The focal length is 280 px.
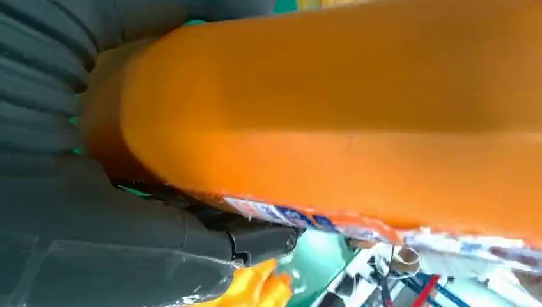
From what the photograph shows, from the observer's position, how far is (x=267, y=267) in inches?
13.10

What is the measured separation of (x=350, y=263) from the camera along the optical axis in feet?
2.329

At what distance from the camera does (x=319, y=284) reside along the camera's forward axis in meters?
0.642

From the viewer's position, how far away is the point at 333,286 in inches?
28.76

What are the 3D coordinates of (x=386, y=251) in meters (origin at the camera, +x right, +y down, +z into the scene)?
(0.294, 0.247, 0.705)

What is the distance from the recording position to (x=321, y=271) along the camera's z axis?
1.999 feet

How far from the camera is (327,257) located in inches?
23.41

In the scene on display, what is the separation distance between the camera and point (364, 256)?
2.376ft

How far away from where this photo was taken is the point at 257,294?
12.74 inches

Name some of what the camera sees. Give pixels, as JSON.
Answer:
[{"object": "bottle", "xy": [333, 102]}]
